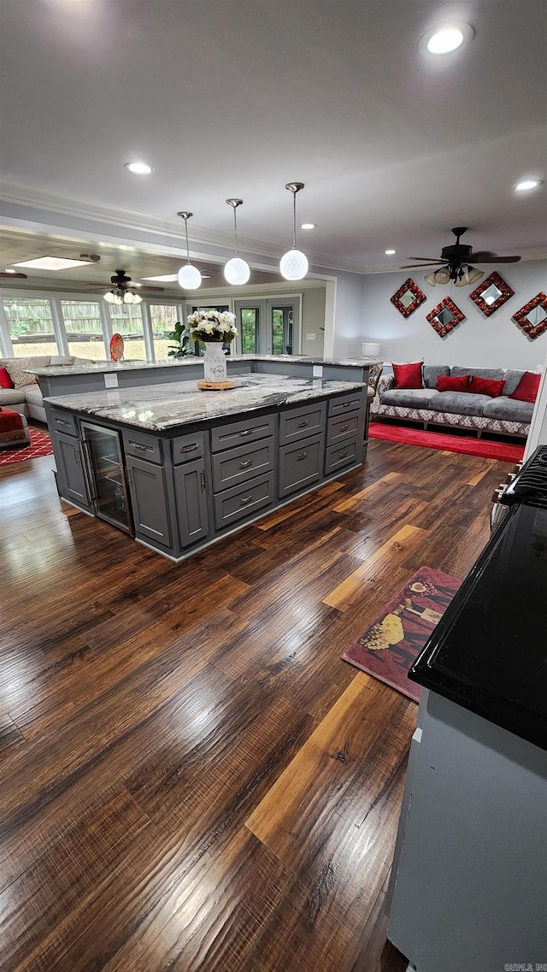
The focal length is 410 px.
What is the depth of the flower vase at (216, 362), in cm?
339.3
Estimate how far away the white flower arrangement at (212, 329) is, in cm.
320.5
